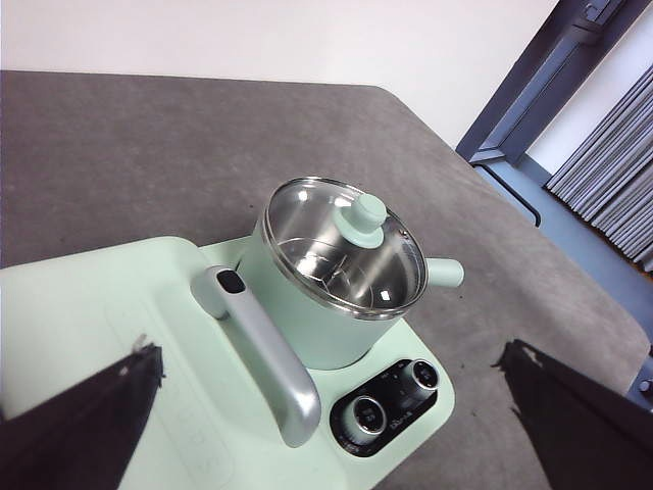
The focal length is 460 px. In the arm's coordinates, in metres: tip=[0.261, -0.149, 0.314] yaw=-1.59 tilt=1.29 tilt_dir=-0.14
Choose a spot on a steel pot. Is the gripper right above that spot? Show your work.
Steel pot: at (311, 290)
Going straight down, the gripper lands: below the image
Error right in the image: about 0.037 m
Error up in the image: about 0.176 m
Image right, in the arm's axes = (cos(yaw), sin(yaw)) = (cos(-1.59), sin(-1.59)) = (-0.019, -1.000)
Image up, in the arm's axes = (-sin(yaw), cos(yaw)) = (1.000, -0.019)
Move = error right * image right + error up * image up = 0.037 * (-0.019, -1.000) + 0.176 * (1.000, -0.019) = (0.175, -0.040) m
Target = tip + move = (0.261, -0.149) + (0.175, -0.040) = (0.436, -0.189) m
Distance to move = sqrt(0.175^2 + (-0.040)^2) = 0.180 m
Lined up (within 0.02 m)? 0.180 >= 0.02, so no
